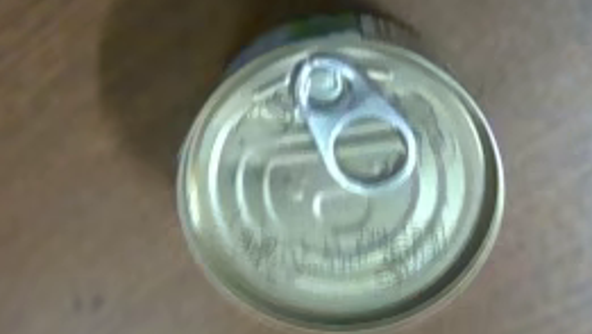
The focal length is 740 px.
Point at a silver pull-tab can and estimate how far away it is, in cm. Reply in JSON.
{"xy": [341, 180], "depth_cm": 17.1}
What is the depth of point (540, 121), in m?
0.204
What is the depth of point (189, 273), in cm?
21.8
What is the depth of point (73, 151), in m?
0.207
